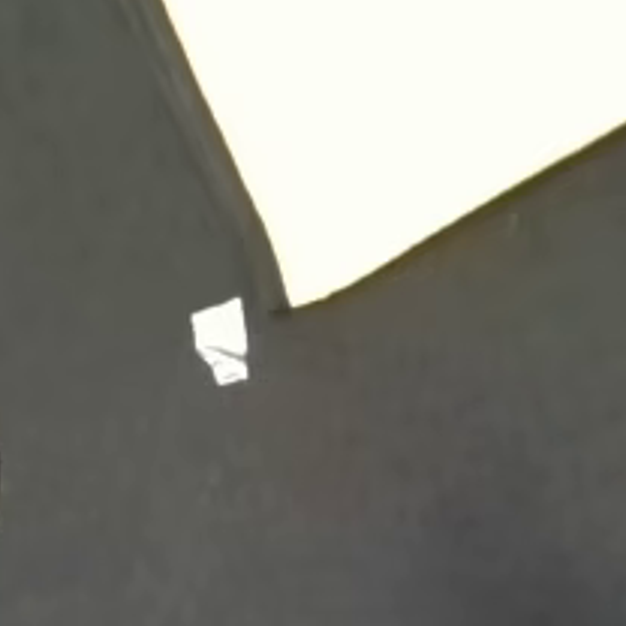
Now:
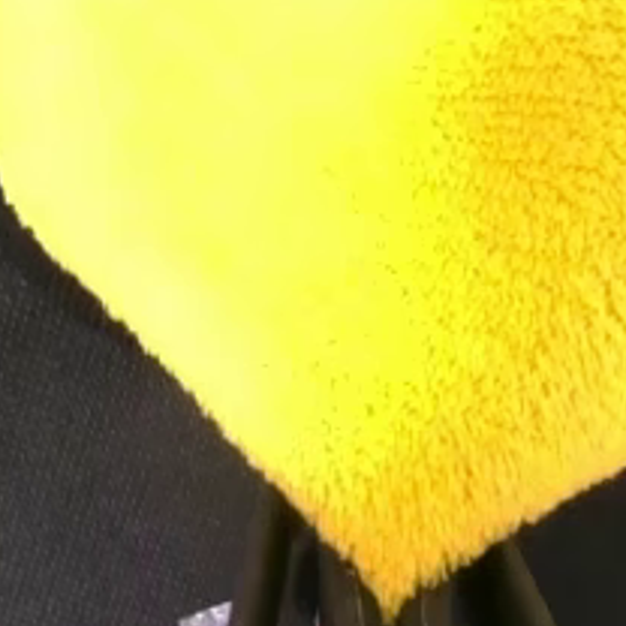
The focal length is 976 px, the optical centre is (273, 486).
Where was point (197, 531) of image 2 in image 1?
[207, 260]
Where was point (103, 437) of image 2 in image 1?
[161, 200]
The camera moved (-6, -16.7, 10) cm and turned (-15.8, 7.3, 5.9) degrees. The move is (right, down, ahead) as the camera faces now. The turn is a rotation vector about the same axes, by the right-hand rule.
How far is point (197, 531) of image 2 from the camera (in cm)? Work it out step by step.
Match in image 1: (207, 260)
Lens distortion: small
Corrected for the turn = (207, 260) rotated by (15.8, -7.3, -5.9) degrees = (24, -43)
Shift in y = -43 - 531 = -574 px
Pixels from centre = -43 - 486 = -529 px
Depth = (focal length * move down - pixels from centre * move ahead) / shift = (976 * (-16.7) - (-529) * 10) / (-574) = (-16299.2 - (-5290)) / (-574) = -11009.2 / (-574) = 19.2 cm
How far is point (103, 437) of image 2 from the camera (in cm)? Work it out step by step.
Match in image 1: (161, 200)
Lens distortion: small
Corrected for the turn = (161, 200) rotated by (15.8, -7.3, -5.9) degrees = (-41, -117)
Shift in y = -117 - 437 = -554 px
Pixels from centre = -117 - 486 = -603 px
Depth = (focal length * move down - pixels from centre * move ahead) / shift = (976 * (-16.7) - (-603) * 10) / (-554) = (-16299.2 - (-6030)) / (-554) = -10269.2 / (-554) = 18.5 cm
